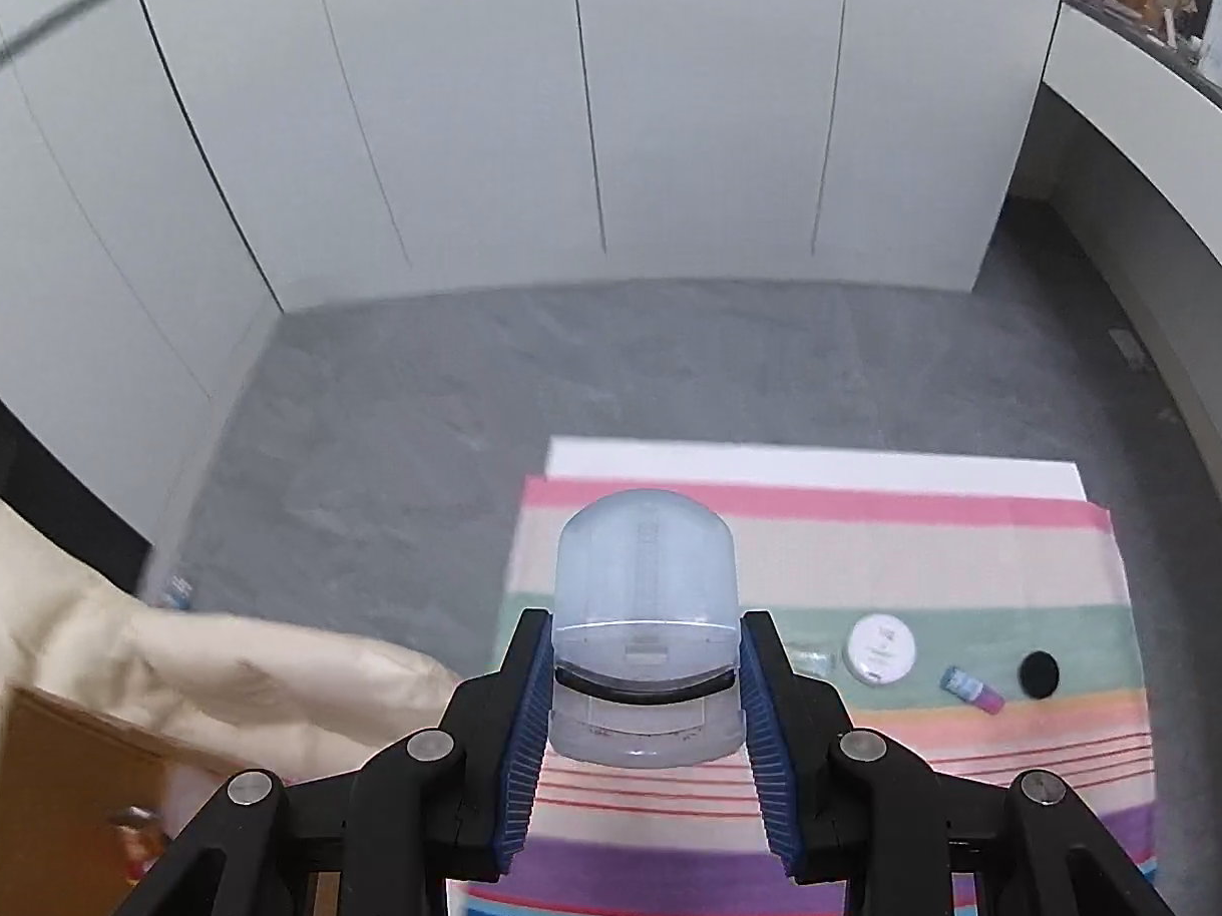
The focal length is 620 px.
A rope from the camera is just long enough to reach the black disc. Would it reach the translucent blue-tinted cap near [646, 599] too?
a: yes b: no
a

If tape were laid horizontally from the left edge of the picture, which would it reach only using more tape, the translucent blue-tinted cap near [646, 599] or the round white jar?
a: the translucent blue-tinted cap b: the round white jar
b

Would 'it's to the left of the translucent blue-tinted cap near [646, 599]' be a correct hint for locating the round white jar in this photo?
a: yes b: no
b

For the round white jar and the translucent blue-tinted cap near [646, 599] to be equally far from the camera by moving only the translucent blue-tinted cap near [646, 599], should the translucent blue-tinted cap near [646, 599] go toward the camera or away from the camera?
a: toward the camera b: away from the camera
b

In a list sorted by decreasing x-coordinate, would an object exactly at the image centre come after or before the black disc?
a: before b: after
b

